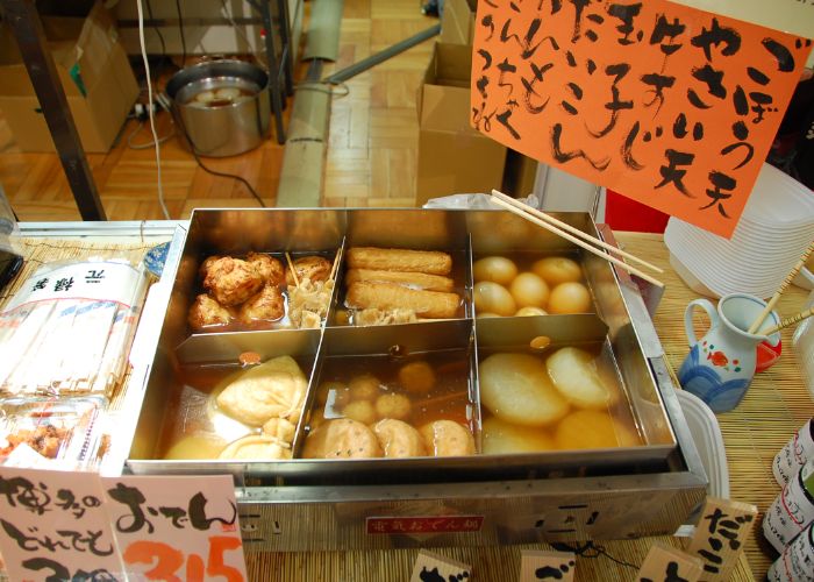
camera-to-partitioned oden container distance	29 inches
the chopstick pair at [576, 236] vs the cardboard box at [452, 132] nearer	the chopstick pair
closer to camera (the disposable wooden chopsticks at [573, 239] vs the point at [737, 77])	the point at [737, 77]
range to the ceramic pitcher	33 inches
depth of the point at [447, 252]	41 inches
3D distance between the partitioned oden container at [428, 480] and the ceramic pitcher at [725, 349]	13 inches
